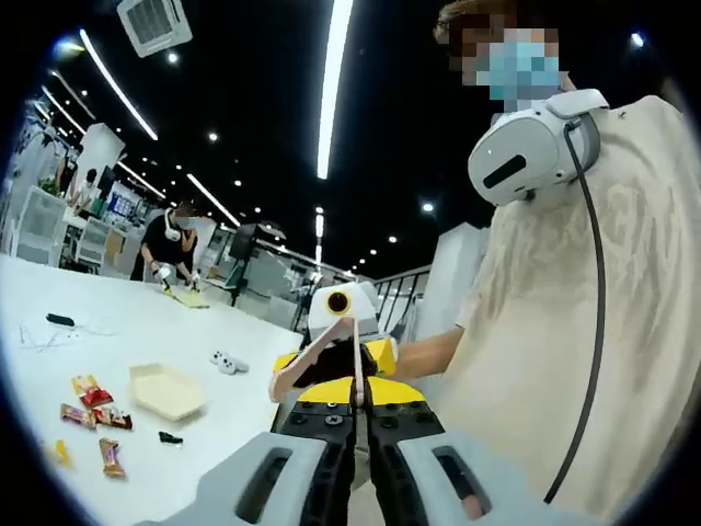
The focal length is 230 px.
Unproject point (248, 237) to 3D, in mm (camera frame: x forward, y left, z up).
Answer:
(2055, 1039, 307)

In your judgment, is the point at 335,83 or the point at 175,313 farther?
the point at 335,83

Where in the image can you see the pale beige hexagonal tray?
[165,391]

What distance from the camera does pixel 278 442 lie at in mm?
51

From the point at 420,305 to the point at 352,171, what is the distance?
6.817ft

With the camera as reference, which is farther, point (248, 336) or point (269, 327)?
point (269, 327)

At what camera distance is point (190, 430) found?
29.7 cm

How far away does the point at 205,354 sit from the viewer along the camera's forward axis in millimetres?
704

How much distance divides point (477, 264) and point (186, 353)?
109.99 inches

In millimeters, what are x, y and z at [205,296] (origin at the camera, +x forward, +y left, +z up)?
(1680, 1289, -232)

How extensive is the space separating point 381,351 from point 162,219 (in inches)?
74.80

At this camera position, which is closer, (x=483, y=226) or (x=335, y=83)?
(x=335, y=83)

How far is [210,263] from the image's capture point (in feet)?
18.902

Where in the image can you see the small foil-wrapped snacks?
(93,403)

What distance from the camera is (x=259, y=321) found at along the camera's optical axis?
68.38 inches

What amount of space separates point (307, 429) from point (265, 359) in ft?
3.454

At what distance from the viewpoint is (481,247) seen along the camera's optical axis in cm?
254.5

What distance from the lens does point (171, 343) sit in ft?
2.019

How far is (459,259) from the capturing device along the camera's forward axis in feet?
8.345
